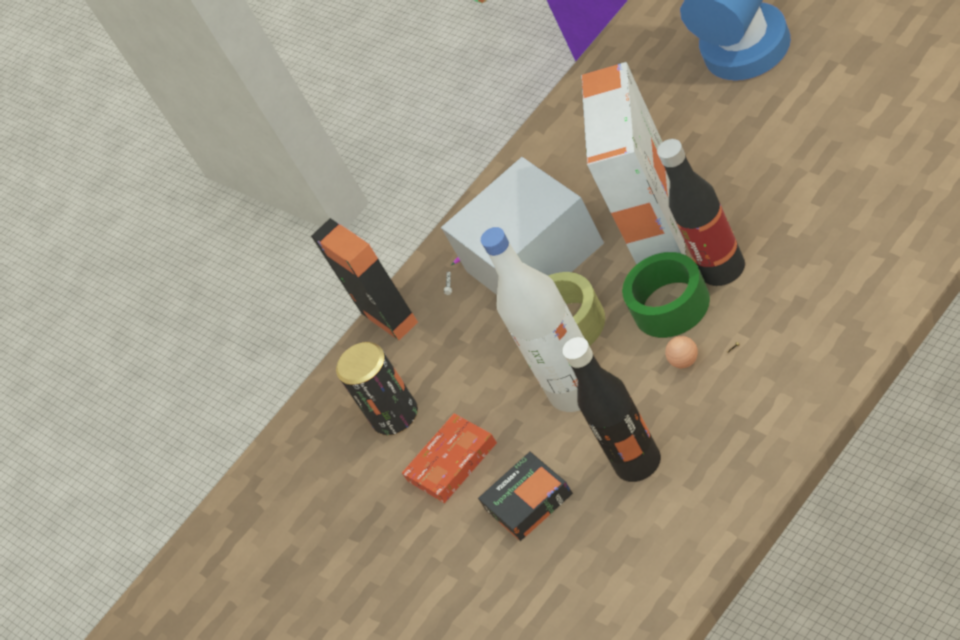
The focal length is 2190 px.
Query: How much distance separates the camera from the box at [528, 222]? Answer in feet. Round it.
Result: 9
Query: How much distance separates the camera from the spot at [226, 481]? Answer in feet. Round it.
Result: 9
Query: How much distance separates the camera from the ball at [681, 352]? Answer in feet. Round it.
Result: 9
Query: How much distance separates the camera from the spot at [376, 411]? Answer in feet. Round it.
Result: 9
